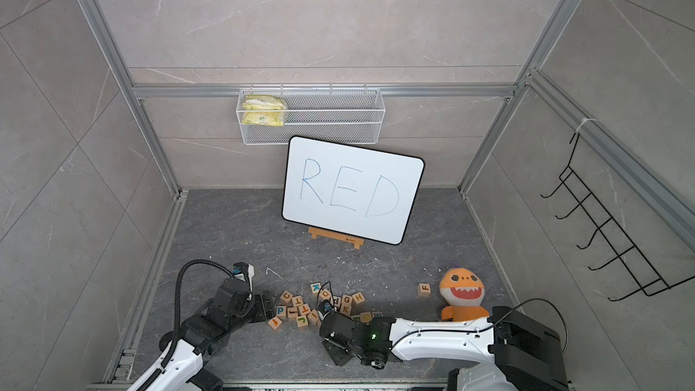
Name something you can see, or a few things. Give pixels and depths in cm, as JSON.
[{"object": "white wire mesh basket", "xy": [270, 115], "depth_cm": 88.8}, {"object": "white dry-erase board", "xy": [332, 186], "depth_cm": 98.1}, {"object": "yellow packet in basket", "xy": [264, 111], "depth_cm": 88.8}]
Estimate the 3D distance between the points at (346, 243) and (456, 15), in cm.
72.0
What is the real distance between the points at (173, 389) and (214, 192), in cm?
82.7
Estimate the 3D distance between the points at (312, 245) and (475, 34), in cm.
78.3
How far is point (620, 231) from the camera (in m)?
0.650
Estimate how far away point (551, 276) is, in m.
0.848
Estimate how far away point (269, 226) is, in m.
1.119
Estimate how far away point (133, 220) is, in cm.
97.8
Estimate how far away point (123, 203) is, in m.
0.936
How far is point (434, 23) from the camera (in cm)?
81.1
